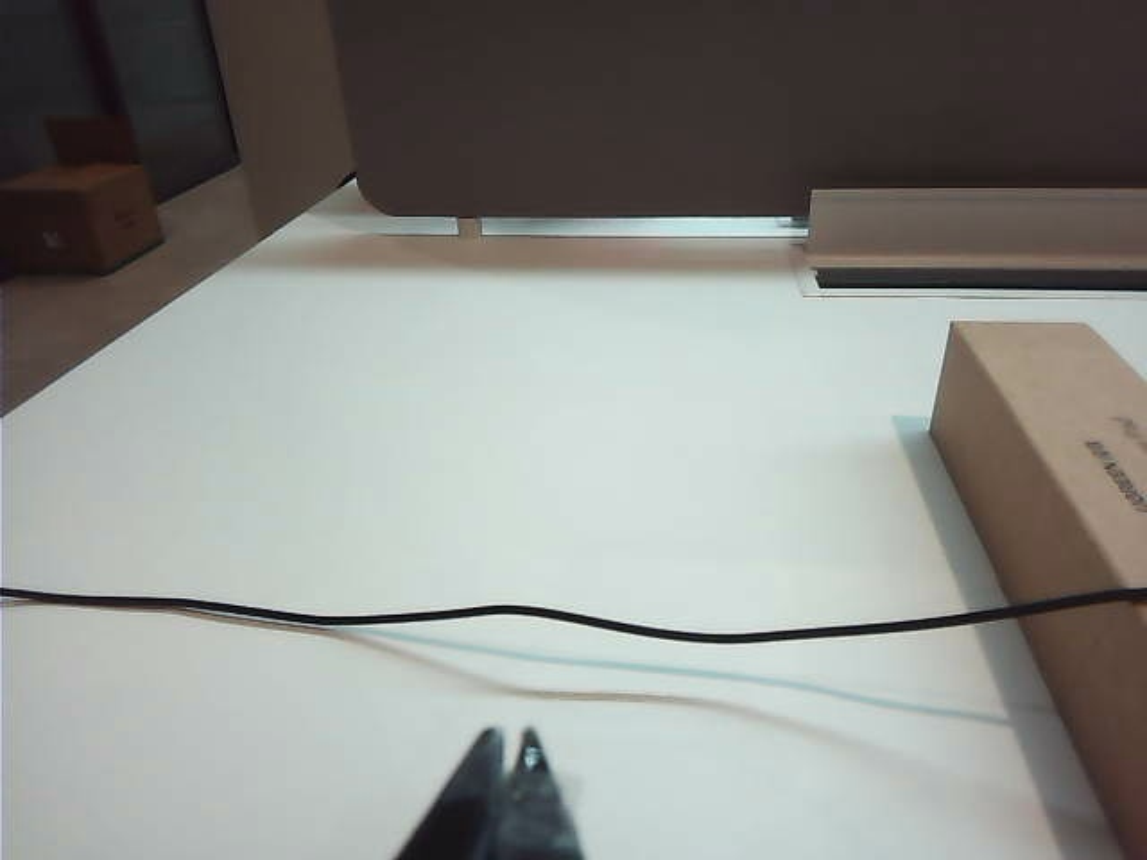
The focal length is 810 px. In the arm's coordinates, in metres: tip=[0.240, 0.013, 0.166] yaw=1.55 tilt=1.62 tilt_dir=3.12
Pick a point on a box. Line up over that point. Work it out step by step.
Box: pixel (1058, 520)
Where the gripper would land: below the image
Error right in the image ≈ 0.168 m
Error up in the image ≈ 0.179 m
Image right, in the arm's axes = (cos(yaw), sin(yaw)) = (cos(1.55), sin(1.55)) = (0.021, 1.000)
Image up, in the arm's axes = (-sin(yaw), cos(yaw)) = (-1.000, 0.021)
Move = error right × image right + error up × image up = 0.168 × (0.021, 1.000) + 0.179 × (-1.000, 0.021) = (-0.175, 0.172) m
Target = tip + move = (0.240, 0.013) + (-0.175, 0.172) = (0.065, 0.185) m
Length of the move = √((-0.175)² + 0.172²) = 0.245 m
Lined up already (within 0.02 m)? 0.245 ≥ 0.02, so no
